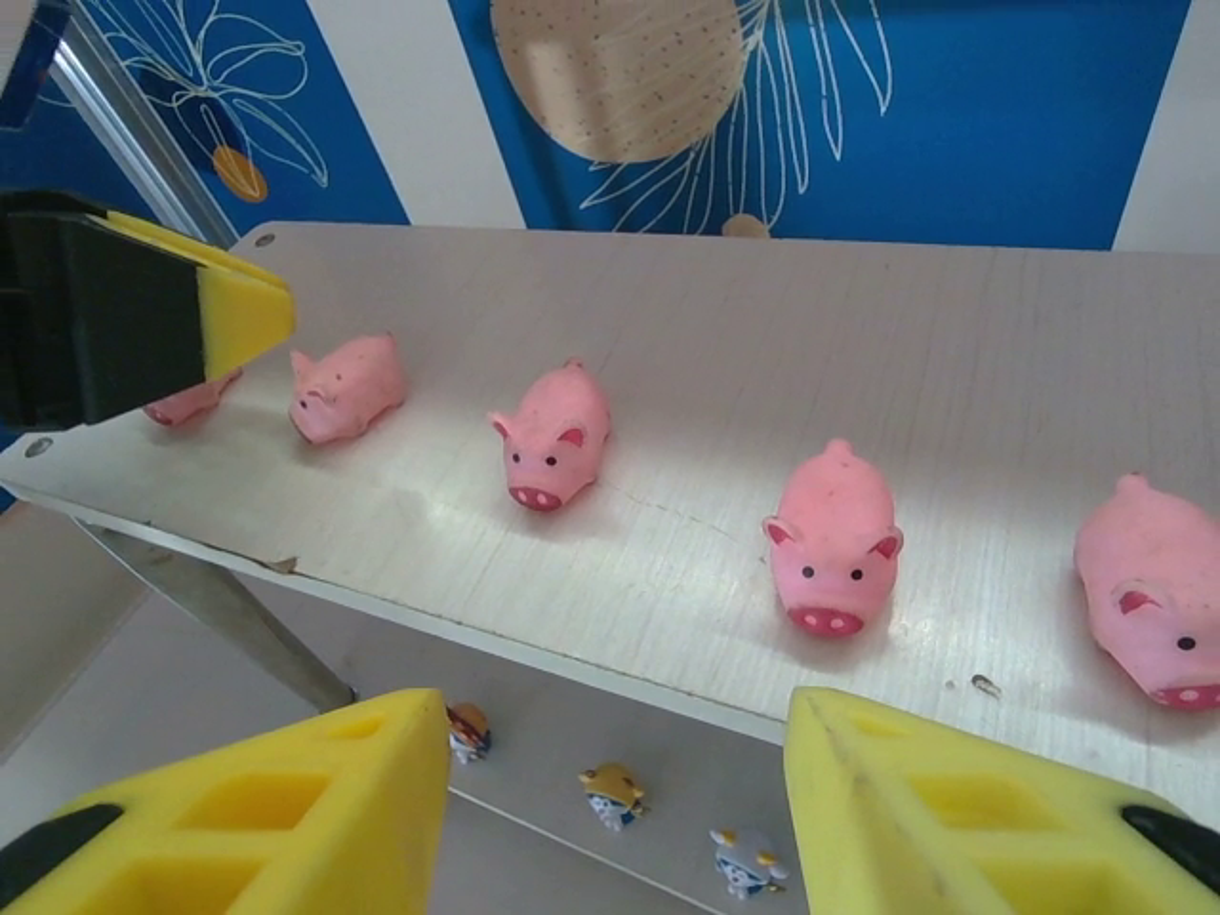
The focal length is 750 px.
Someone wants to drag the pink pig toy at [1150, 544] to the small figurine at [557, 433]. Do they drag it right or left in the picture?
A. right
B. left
B.
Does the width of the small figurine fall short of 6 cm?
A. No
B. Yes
B.
